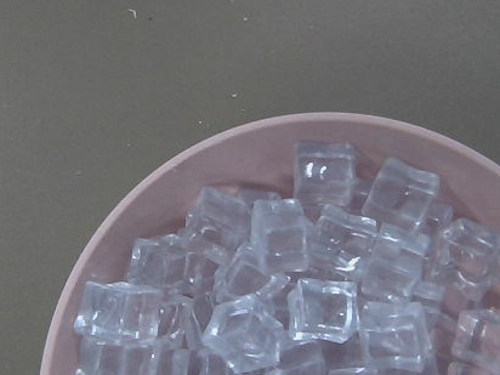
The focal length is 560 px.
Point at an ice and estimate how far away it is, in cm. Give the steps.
Location: (322, 311)
Endpoints: (289, 310), (357, 310)
Size in pixels = 357 − 289 = 68 px
Actual size ≈ 2.7 cm
Distance from the camera = focal length × actual size ÷ size in pixels = 560 × 2.7 ÷ 68 = 22.2 cm
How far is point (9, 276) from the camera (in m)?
0.31
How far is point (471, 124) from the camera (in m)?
0.31
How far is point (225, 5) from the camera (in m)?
0.34
